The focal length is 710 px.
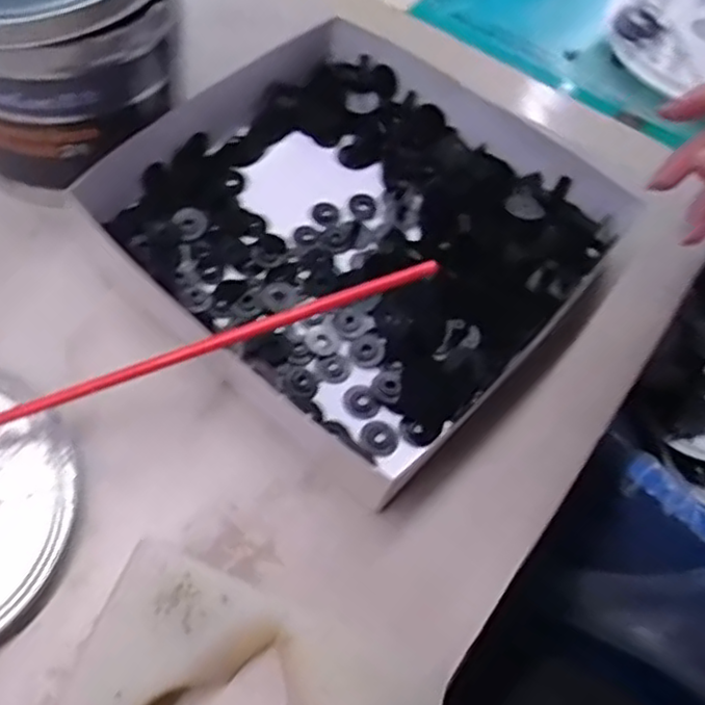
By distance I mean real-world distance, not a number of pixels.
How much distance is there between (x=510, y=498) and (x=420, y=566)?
0.06 m

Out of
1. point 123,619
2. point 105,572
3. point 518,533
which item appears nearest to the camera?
point 123,619

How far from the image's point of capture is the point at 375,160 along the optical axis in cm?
41.1

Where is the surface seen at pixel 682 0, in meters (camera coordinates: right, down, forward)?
(0.205, -0.223, 0.480)

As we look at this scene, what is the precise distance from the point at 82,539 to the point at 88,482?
0.02 m

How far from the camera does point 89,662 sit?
0.24 meters

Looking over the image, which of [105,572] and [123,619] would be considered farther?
[105,572]

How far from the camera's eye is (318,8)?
484 mm

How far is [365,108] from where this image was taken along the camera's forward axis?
0.41m

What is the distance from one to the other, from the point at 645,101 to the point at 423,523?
1.014ft

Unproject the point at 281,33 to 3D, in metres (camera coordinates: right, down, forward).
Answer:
(-0.051, -0.221, 0.486)

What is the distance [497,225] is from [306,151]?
11.9 cm

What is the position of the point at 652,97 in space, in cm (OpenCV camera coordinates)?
(17.9, -15.6, 46.0)

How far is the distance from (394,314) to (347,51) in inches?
6.85

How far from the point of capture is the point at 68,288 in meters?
0.34

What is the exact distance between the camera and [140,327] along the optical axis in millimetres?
337

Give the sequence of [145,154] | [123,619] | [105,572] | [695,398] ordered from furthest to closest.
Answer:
[695,398] → [145,154] → [105,572] → [123,619]

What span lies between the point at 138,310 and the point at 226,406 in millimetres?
69

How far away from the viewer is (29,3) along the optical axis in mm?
282

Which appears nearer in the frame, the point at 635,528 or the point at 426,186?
the point at 426,186

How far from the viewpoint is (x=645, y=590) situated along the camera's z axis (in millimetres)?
526

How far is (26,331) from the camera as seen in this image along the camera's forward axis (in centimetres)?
32.8
